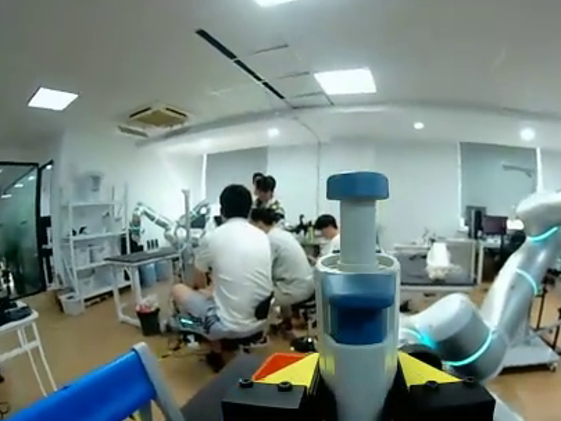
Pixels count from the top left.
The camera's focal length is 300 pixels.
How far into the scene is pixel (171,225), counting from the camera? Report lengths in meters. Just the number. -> 2.838
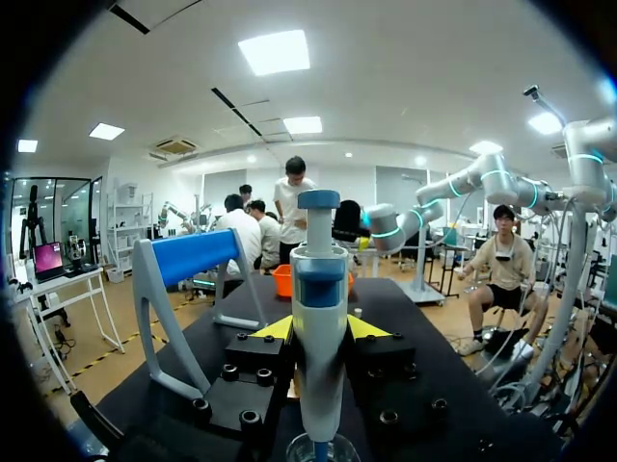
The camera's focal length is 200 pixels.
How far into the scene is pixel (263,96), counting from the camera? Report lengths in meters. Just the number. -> 2.080
